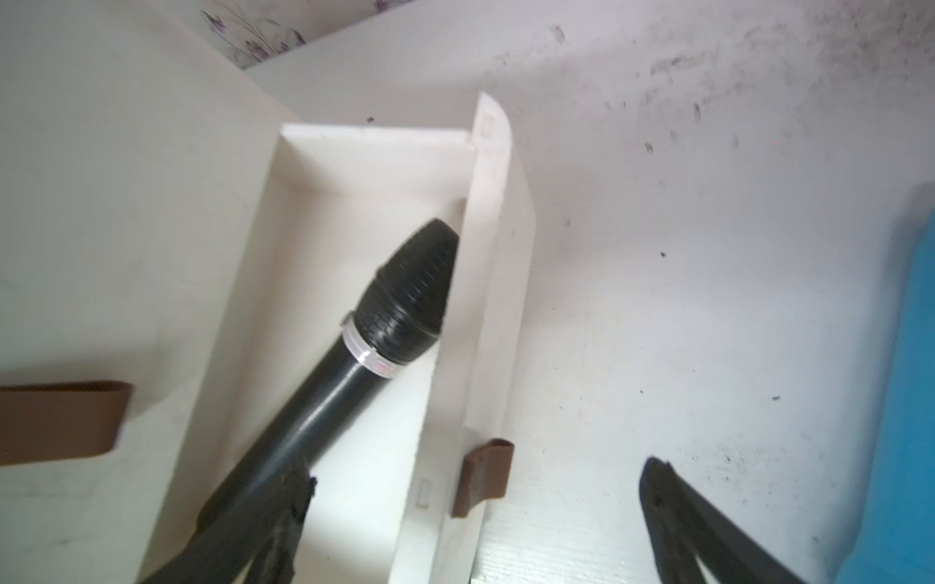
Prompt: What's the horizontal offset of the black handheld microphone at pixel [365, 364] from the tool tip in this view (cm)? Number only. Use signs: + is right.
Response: -5.3

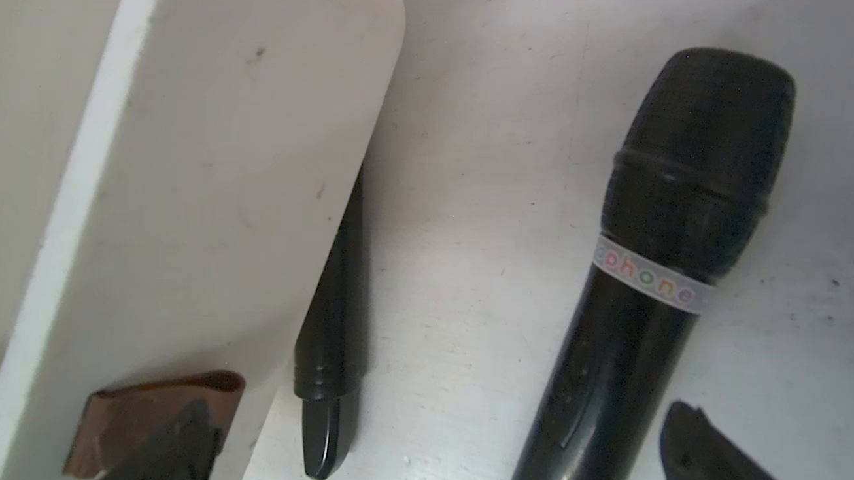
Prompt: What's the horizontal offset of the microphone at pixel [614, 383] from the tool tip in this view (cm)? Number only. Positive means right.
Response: 5.4

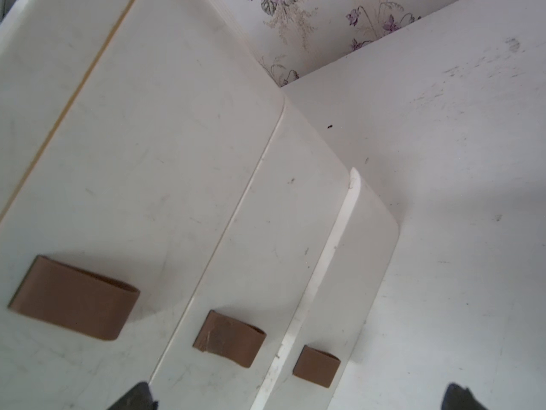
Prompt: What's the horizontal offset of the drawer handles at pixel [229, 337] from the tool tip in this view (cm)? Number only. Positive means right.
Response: -3.7

